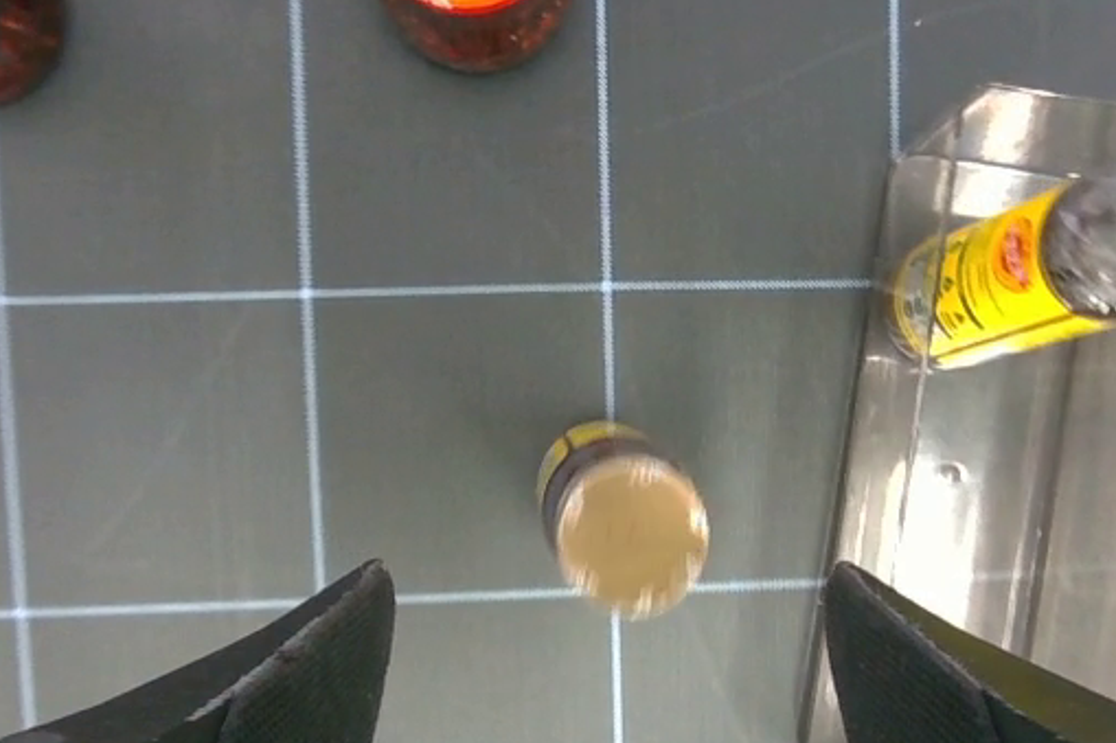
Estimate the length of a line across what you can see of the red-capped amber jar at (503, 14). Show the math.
Physical size ≈ 5.5 cm
Opposite edges: (391, 14), (564, 14)
Size in pixels = 564 - 391 = 173 px
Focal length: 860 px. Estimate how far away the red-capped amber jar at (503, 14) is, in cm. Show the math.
Distance from the camera = focal length × physical size / size in pixels = 860 × 5.5 / 173 = 27.3 cm
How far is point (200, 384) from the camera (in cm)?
29.5
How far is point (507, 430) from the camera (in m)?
0.30
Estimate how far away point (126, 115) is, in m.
0.29
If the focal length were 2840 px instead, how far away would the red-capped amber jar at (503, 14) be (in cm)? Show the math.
Distance from the camera = focal length × physical size / size in pixels = 2840 × 5.5 / 173 = 90.3 cm
